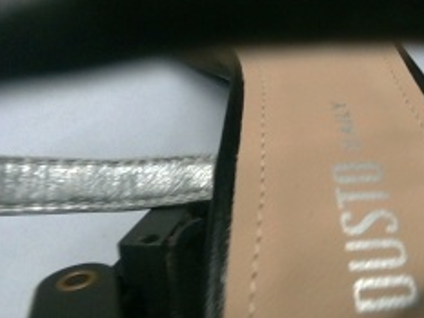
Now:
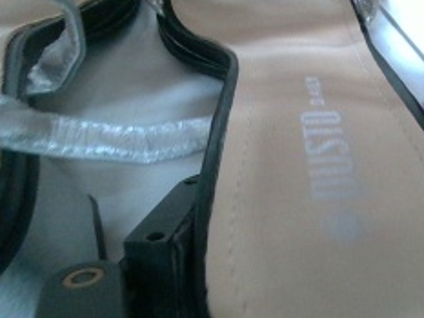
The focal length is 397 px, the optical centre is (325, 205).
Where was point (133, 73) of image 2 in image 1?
out of view
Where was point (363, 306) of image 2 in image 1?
out of view
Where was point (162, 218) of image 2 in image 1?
on the gripper
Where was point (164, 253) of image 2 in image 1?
on the gripper
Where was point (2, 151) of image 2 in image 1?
out of view
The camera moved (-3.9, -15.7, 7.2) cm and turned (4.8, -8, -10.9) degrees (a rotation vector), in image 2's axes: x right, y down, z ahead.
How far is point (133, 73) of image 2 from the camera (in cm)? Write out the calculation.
Same point in image 1: out of view, so can't triangulate
Depth ≈ 16.3 cm
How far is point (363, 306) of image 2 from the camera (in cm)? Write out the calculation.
Same point in image 1: out of view, so can't triangulate
Depth ≈ 6.3 cm
